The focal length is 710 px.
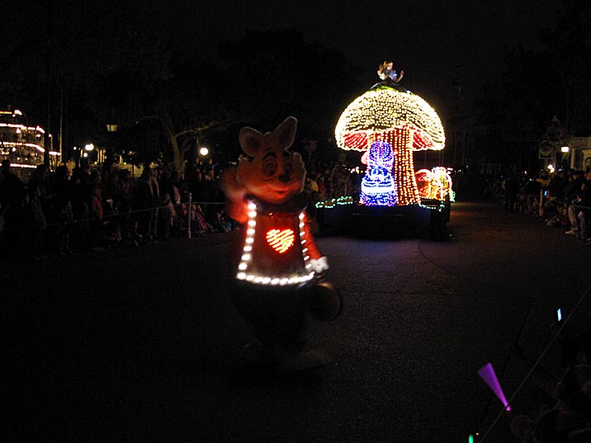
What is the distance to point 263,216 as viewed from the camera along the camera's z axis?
599 centimetres

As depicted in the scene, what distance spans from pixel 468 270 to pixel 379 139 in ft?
27.2

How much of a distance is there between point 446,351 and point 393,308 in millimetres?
1901

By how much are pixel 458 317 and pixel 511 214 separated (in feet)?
65.3

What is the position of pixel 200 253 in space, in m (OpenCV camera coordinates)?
(-1.80, 0.61, 13.52)

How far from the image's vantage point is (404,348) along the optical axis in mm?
6619

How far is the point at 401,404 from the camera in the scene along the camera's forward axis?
506 cm

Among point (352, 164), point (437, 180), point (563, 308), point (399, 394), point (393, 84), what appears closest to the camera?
point (399, 394)

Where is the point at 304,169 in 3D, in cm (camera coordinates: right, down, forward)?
(8, -46, 634)

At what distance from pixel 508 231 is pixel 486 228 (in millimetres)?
855

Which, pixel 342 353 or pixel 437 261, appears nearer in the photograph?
pixel 342 353

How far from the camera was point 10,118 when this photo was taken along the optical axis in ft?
83.5

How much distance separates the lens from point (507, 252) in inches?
567

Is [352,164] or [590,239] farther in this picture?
[352,164]

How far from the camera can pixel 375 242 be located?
16403 mm

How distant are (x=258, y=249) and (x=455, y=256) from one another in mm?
8580

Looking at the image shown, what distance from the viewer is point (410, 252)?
46.9 ft

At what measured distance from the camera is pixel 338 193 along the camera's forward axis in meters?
26.8

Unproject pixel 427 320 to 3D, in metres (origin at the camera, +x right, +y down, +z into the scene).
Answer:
(1.46, 1.09, 7.82)

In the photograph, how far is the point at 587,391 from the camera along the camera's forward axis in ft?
9.76

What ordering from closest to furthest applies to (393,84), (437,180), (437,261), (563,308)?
(563,308), (437,261), (393,84), (437,180)

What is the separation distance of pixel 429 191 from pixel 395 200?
6.63m

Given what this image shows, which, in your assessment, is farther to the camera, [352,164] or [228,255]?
[352,164]
